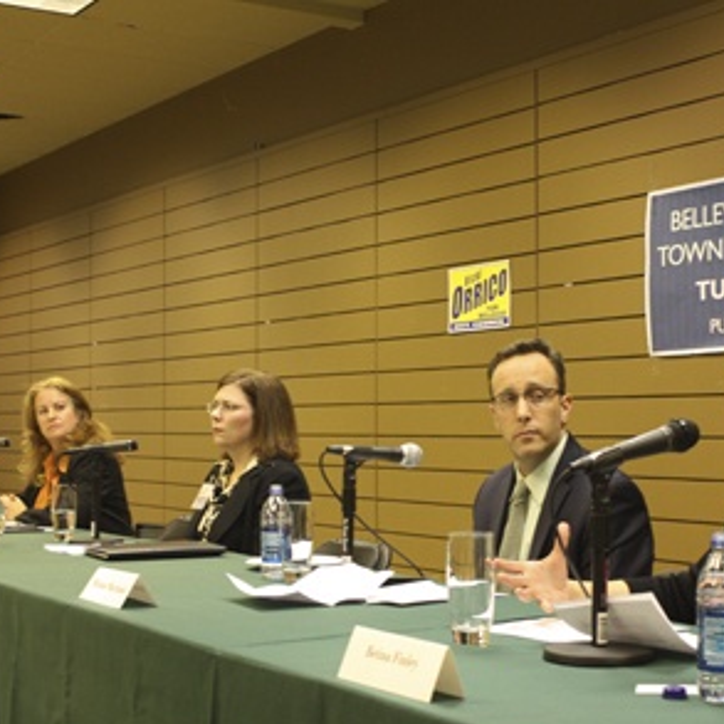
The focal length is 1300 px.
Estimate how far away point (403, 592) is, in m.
2.63
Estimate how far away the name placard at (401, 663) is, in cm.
171.4
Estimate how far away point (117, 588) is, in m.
2.55
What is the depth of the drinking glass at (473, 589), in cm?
208.2
